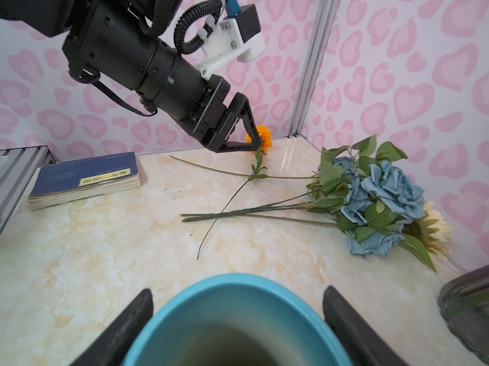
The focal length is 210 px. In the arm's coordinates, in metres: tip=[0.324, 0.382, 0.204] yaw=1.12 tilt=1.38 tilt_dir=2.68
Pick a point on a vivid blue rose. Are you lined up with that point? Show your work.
Vivid blue rose: pixel (388, 184)
Where the gripper would land, going straight down: (232, 301)
Offset right in the picture ≈ 0.244 m
Offset up in the picture ≈ 0.201 m
Picture right, in the arm's axes = (cos(yaw), sin(yaw)) = (cos(1.12), sin(1.12)) = (0.436, 0.900)
Picture up, in the arm's axes = (-sin(yaw), cos(yaw)) = (-0.900, 0.436)
Move = offset right × picture right + offset up × picture up = 0.244 × (0.436, 0.900) + 0.201 × (-0.900, 0.436) = (-0.075, 0.307) m
Target = tip + move = (0.324, 0.382) + (-0.075, 0.307) = (0.249, 0.689) m
Distance to move = √((-0.075)² + 0.307²) = 0.316 m
Lined up (within 0.02 m)? 0.316 ≥ 0.02, so no
